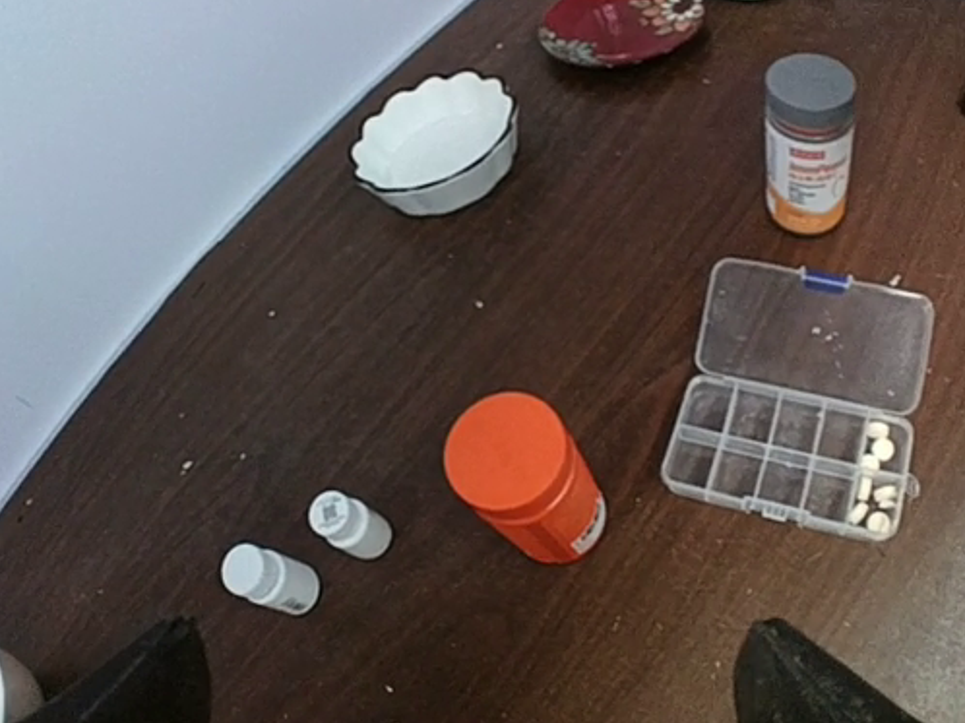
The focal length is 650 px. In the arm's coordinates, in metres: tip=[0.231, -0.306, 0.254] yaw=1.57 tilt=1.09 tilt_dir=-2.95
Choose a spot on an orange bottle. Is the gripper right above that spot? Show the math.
Orange bottle: pixel (516, 468)
Going straight down, the gripper lands at: (637, 709)
Offset right in the picture ≈ -0.029 m
Offset up in the picture ≈ 0.093 m
Picture right, in the arm's axes = (cos(yaw), sin(yaw)) = (cos(1.57), sin(1.57)) = (0.001, 1.000)
Picture up, in the arm's axes = (-sin(yaw), cos(yaw)) = (-1.000, 0.001)
Move = offset right · picture right + offset up · picture up = -0.029 · (0.001, 1.000) + 0.093 · (-1.000, 0.001) = (-0.093, -0.029) m
New position = tip + move = (0.231, -0.306) + (-0.093, -0.029) = (0.138, -0.335) m
Length of the move = √((-0.093)² + (-0.029)²) = 0.097 m
Lined up (within 0.02 m)? 0.097 ≥ 0.02, so no
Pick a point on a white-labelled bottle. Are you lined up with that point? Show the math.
White-labelled bottle: pixel (266, 578)
Going straight down, the gripper lands at: (637, 709)
Offset right in the picture ≈ -0.186 m
Offset up in the picture ≈ 0.069 m
Picture right, in the arm's axes = (cos(yaw), sin(yaw)) = (cos(1.57), sin(1.57)) = (0.001, 1.000)
Picture up, in the arm's axes = (-sin(yaw), cos(yaw)) = (-1.000, 0.001)
Move = offset right · picture right + offset up · picture up = -0.186 · (0.001, 1.000) + 0.069 · (-1.000, 0.001) = (-0.069, -0.186) m
New position = tip + move = (0.231, -0.306) + (-0.069, -0.186) = (0.162, -0.492) m
Length of the move = √((-0.069)² + (-0.186)²) = 0.198 m
Lined up (within 0.02 m)? 0.198 ≥ 0.02, so no
